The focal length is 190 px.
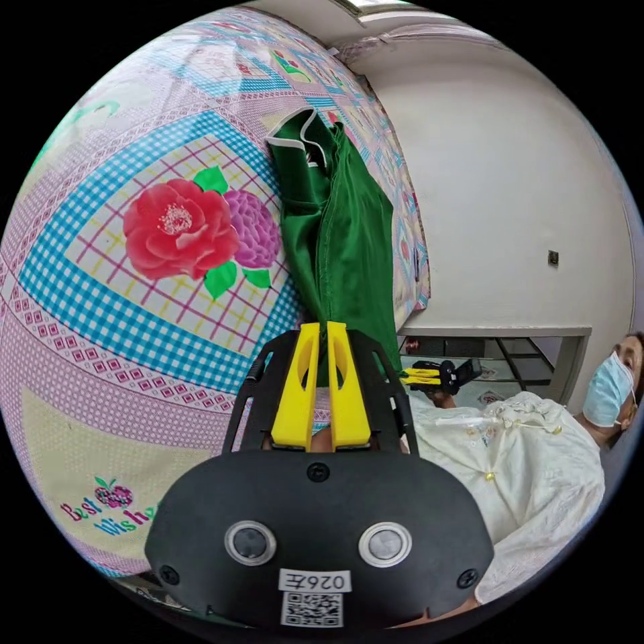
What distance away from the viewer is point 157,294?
109 mm

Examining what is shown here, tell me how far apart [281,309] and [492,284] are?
1531mm

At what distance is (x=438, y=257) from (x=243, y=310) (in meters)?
1.469

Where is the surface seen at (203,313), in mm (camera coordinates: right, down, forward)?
(-102, -13, 141)

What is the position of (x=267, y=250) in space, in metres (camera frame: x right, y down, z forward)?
(-0.062, -0.085, 0.193)

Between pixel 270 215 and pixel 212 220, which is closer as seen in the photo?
pixel 212 220

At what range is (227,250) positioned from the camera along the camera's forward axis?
156 millimetres

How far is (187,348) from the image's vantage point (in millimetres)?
129

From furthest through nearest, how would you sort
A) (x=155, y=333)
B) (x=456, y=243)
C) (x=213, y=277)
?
(x=456, y=243) > (x=213, y=277) > (x=155, y=333)

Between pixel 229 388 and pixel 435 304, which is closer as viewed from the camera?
pixel 229 388

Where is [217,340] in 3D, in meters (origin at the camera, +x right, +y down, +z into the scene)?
(-0.095, 0.011, 0.152)

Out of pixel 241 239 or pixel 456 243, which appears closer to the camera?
pixel 241 239

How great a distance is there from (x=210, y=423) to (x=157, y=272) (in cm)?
13.6

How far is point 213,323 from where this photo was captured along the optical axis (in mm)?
149

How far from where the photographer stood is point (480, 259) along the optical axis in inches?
40.16

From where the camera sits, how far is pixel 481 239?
3.154 ft

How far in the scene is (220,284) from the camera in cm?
15.3

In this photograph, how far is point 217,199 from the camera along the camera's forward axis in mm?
139

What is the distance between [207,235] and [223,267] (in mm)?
34

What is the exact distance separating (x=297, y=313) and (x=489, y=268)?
4.887 ft

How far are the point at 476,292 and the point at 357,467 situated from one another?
5.164 feet

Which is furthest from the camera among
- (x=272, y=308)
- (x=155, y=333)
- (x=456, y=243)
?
(x=456, y=243)

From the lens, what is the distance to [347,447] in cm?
6.2
